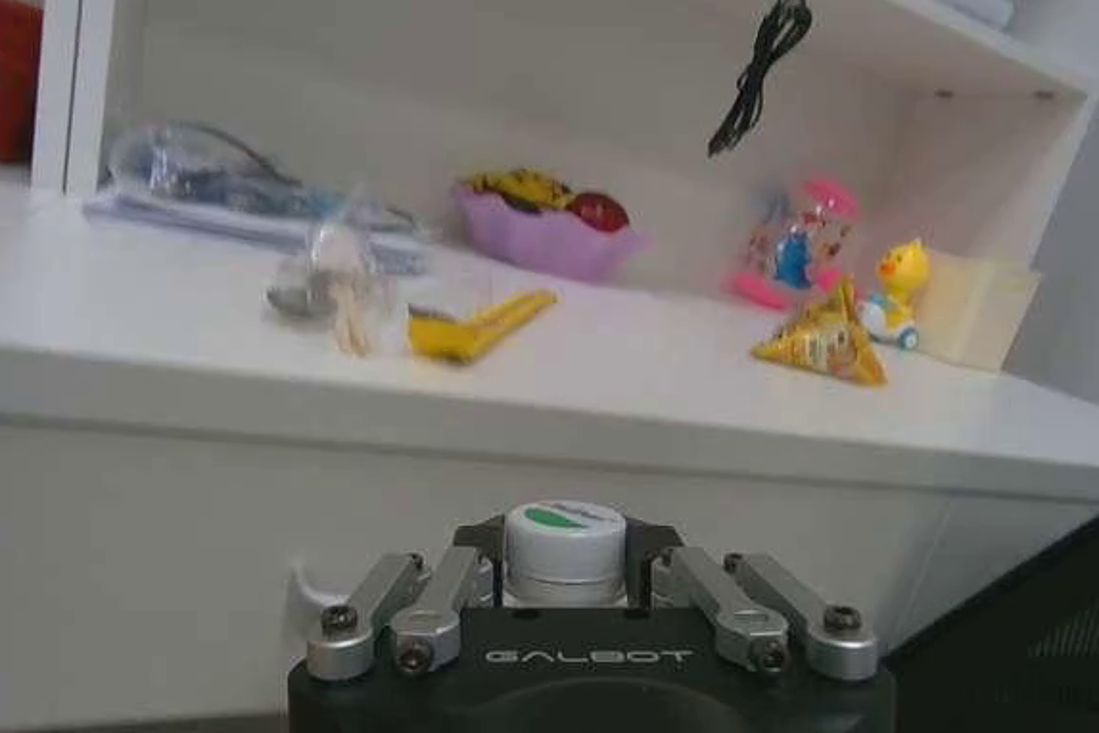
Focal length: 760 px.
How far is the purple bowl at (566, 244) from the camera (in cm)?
75.5
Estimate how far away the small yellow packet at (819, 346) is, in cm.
54.2
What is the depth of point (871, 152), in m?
1.052
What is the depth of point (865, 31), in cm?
82.1
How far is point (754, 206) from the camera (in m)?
1.010
